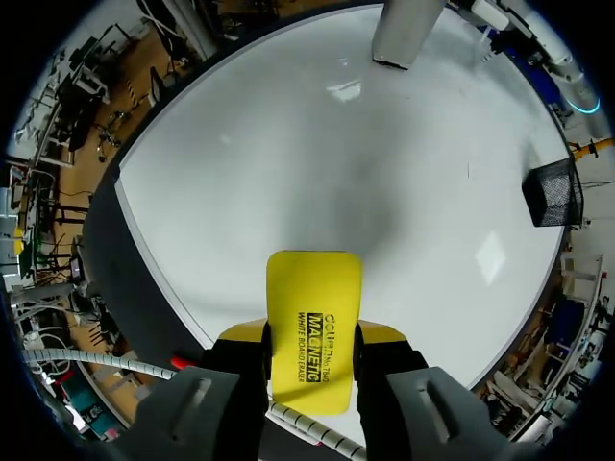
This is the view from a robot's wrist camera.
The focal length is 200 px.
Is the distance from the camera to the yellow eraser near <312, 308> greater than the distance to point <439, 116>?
Nope

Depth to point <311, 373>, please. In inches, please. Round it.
Maybe 4 in.

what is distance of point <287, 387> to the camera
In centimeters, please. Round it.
Its depth is about 9 cm.

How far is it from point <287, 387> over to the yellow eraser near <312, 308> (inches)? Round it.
Close to 2 in.

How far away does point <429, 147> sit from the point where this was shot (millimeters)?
It's roughly 169 mm from the lens.

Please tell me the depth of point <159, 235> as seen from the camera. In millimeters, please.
178 mm.

